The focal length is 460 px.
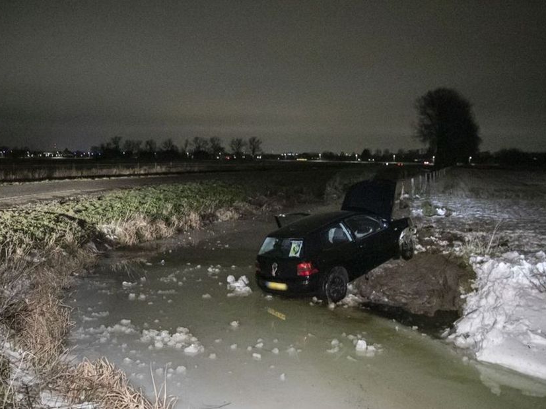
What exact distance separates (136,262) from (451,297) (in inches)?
312

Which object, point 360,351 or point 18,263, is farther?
point 18,263

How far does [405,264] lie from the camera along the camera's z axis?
1114cm

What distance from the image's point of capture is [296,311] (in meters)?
8.71

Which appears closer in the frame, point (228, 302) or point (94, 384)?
point (94, 384)

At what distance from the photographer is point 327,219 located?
9414 millimetres

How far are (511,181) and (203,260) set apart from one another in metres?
30.4

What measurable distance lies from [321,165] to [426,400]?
66.7 metres

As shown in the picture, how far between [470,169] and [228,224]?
5084 cm

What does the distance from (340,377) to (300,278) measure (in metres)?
2.37

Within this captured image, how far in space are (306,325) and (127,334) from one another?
3037 millimetres

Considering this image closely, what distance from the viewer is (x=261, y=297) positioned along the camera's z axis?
9.58 meters

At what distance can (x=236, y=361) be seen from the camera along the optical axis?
22.0 ft

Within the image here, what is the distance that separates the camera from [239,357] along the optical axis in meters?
6.83

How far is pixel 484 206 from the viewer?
19845 millimetres

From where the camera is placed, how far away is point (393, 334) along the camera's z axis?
307 inches

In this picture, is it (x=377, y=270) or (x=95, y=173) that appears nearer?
(x=377, y=270)

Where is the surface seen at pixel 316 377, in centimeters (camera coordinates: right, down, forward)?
(59, 234, 627)

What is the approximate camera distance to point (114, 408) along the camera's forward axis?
186 inches

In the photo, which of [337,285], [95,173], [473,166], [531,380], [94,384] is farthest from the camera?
[473,166]

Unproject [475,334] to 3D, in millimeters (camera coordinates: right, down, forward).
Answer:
(3197, 2073, 7518)

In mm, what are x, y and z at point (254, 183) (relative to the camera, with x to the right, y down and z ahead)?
(-1237, -1409, 30097)

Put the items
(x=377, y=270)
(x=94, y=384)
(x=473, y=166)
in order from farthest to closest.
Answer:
(x=473, y=166) → (x=377, y=270) → (x=94, y=384)
